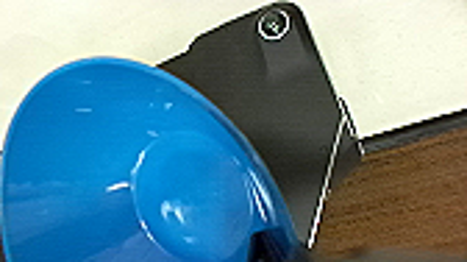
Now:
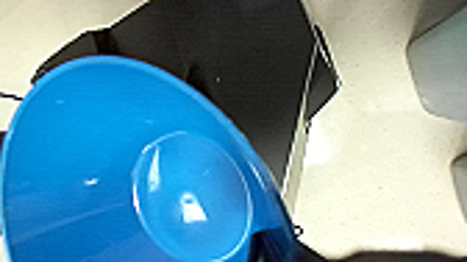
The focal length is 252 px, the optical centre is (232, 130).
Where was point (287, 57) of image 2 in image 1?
[312, 128]
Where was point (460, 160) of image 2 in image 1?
out of view
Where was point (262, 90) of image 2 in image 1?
[284, 160]
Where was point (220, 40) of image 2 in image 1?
[244, 104]
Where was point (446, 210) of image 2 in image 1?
out of view
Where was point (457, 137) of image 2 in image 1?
out of view
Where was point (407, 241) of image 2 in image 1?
out of view
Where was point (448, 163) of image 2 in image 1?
out of view
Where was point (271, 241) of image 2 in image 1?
on the gripper
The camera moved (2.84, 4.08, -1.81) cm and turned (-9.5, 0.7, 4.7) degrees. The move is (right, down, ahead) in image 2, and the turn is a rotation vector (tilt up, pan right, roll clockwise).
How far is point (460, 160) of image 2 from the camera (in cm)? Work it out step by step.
Match in image 1: out of view, so can't triangulate
Depth by eye ≈ 58.8 cm
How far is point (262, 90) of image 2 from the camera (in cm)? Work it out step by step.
Match in image 1: (284, 160)
Lens distortion: small
With the camera's turn undone = (284, 160) rotated by (9.5, -0.7, -4.7) degrees = (281, 114)
Parallax in y = 114 − 90 = 24 px
Pixels from centre = 114 − 130 = -16 px
Depth = (focal length × move down − pixels from centre × move ahead) / parallax = (252 × 4.08 − (-16) × (-1.81)) / 24 = (1028.16 − 28.96) / 24 = 999.2 / 24 = 41.6 cm
